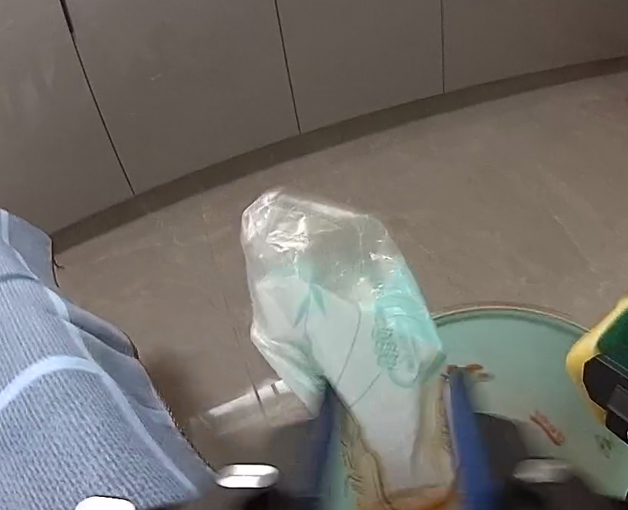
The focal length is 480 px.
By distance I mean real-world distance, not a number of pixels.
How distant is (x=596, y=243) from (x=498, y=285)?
9.65 inches

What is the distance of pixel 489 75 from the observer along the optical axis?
1.19 m

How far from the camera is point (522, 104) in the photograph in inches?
49.24

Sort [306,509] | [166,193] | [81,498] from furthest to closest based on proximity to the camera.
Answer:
1. [166,193]
2. [81,498]
3. [306,509]

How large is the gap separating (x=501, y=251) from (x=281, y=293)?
0.83m

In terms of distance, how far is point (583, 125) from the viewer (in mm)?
1136

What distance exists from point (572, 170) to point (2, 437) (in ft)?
3.80

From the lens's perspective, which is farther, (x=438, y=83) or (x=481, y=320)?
(x=438, y=83)

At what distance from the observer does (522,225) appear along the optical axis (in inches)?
35.67

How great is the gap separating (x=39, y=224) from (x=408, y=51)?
0.98 m

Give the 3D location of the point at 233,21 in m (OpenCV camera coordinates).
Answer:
(-0.181, -0.482, 0.903)

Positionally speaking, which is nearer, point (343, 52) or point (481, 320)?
point (481, 320)

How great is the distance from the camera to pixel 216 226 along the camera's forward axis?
1.06 meters

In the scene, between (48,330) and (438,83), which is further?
(438,83)

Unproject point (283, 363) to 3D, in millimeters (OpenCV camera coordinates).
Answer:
(-8, 28, 121)

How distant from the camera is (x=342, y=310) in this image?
0.382 ft

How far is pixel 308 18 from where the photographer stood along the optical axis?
95.0cm

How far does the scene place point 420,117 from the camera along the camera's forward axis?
1227 millimetres

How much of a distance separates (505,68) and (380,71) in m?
0.40

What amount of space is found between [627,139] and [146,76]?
1.22 metres

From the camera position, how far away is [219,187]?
1163 mm

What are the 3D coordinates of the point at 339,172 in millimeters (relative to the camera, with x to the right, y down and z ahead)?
(58, -198, 1127)

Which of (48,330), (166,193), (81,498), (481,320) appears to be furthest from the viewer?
(166,193)
